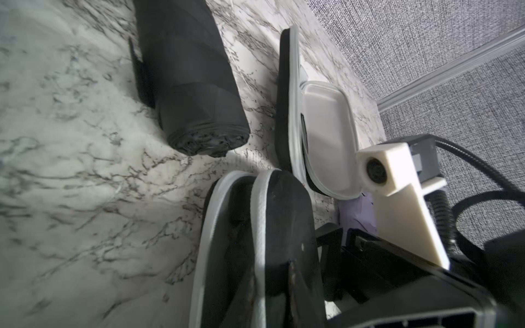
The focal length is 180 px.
[INFO] hand move to the black umbrella: 4 cm left, 8 cm up, 5 cm forward
